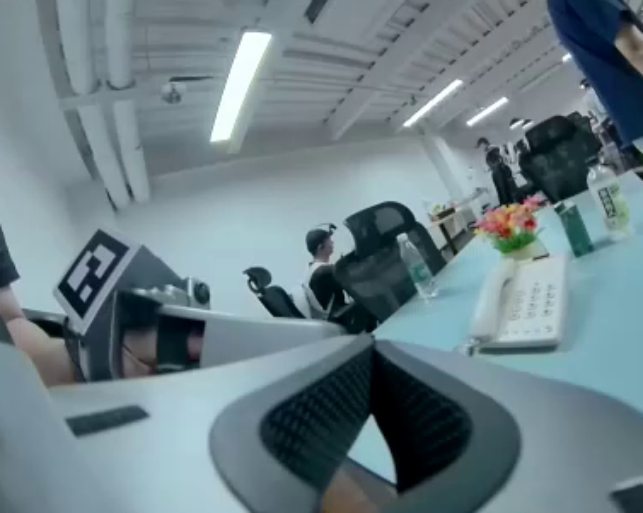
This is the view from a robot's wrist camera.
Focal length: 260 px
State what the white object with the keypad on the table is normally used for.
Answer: It is normally used for making and answering phone calls.
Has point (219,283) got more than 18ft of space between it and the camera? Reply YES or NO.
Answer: NO.
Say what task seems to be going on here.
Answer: Someone seems to be using hand-held grippers at a table, perhaps to handle the objects on it, but the exact task isn't clear.
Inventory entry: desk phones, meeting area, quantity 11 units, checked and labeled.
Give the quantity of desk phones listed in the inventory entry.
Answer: 11 units
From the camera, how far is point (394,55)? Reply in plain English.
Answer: Looks like 7.7ft.
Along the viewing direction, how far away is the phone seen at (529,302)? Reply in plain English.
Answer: That's 1.2ft.
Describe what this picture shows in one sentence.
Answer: A wide, tilted view from a gripper shows an office with a light blue table holding a white corded phone, a small pot of colorful flowers and some bottles, with black office chairs and several people around.
